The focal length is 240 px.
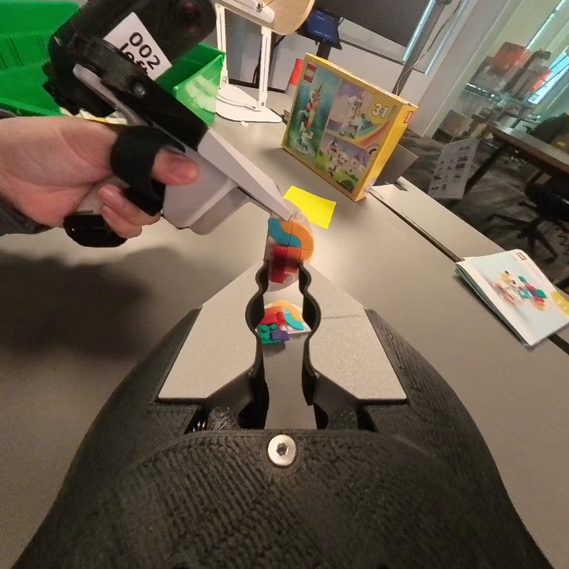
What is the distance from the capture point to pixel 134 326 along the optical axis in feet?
0.58

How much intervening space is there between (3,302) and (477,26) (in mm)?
5820

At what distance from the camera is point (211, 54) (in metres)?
0.40

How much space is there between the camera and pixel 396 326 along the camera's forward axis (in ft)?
0.83

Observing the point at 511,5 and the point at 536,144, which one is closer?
the point at 536,144

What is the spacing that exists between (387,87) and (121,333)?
16.332 ft

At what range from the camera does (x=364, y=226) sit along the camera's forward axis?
368 millimetres

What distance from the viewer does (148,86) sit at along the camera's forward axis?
12.1 cm

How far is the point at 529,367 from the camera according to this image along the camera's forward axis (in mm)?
265

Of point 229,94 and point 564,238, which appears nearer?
point 229,94

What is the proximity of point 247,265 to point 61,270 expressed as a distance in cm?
15.1

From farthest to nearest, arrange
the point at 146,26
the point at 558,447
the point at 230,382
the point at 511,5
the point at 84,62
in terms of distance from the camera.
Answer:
the point at 511,5 > the point at 558,447 > the point at 146,26 > the point at 84,62 > the point at 230,382

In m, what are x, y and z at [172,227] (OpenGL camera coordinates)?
(-0.119, 0.061, -0.254)

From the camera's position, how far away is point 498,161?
4.86 meters

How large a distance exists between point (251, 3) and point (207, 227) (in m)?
0.49

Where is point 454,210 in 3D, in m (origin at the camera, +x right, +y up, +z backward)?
(1.775, 0.775, -2.493)

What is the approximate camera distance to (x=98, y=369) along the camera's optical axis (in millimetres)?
154

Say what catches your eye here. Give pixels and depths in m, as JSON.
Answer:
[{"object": "thin brick disc", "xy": [289, 243], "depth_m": 0.149}, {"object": "grey table", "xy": [92, 307], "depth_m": 0.178}]
